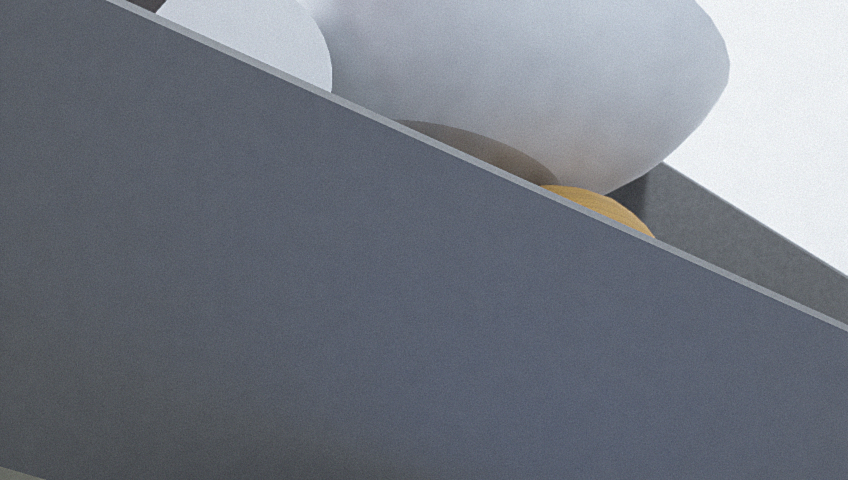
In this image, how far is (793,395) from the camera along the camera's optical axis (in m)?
0.22

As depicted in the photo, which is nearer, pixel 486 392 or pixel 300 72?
pixel 486 392

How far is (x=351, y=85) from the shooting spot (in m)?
0.31

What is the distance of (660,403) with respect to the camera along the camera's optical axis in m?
0.22

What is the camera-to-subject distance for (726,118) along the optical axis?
10.041ft

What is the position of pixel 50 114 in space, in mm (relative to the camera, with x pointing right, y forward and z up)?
(-54, 174, 18)

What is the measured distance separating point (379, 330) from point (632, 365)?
47 millimetres

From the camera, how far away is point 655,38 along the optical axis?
0.963 ft

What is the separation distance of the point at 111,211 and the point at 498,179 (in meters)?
0.06

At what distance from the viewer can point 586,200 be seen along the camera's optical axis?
0.993 ft

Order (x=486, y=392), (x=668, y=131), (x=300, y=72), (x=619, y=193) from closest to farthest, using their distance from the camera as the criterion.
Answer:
1. (x=486, y=392)
2. (x=300, y=72)
3. (x=668, y=131)
4. (x=619, y=193)

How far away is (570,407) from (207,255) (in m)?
0.07

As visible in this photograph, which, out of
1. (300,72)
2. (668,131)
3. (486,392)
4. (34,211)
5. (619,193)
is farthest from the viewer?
(619,193)

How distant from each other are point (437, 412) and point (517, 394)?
0.01 m

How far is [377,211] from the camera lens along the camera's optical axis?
0.19 meters

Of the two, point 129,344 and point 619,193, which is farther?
point 619,193

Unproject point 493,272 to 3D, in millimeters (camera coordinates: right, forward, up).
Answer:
(12, 200, -5)

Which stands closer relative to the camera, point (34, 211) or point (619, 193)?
point (34, 211)

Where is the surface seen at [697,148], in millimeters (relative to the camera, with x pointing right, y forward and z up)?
(706, 3076, 236)

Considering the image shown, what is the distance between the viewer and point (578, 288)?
205 millimetres

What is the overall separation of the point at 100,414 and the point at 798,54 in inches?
120.14

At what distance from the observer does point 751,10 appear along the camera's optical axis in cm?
299.8
